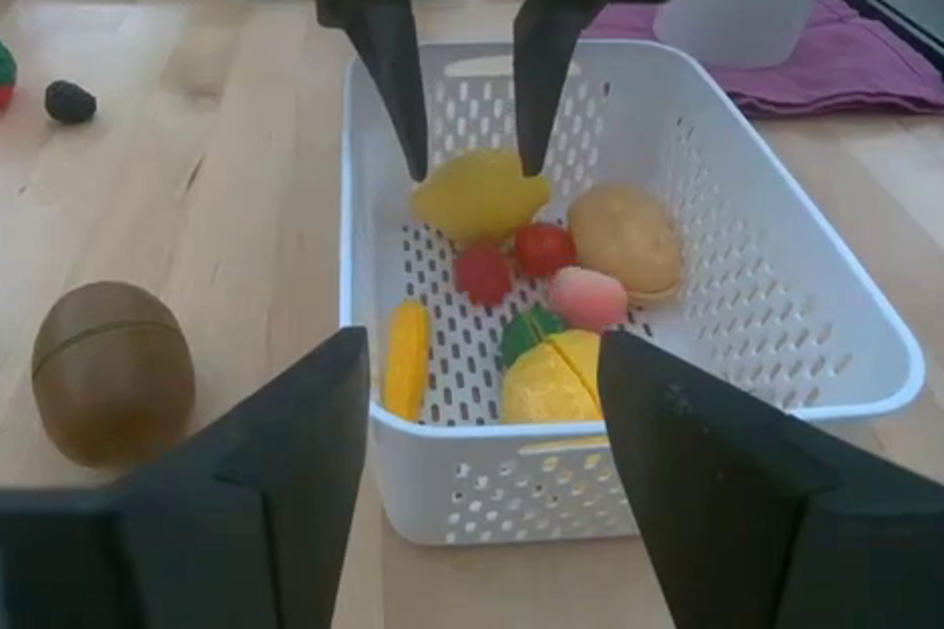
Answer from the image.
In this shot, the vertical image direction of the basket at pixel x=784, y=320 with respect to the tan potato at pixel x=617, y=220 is down.
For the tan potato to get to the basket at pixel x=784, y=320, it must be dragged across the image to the right.
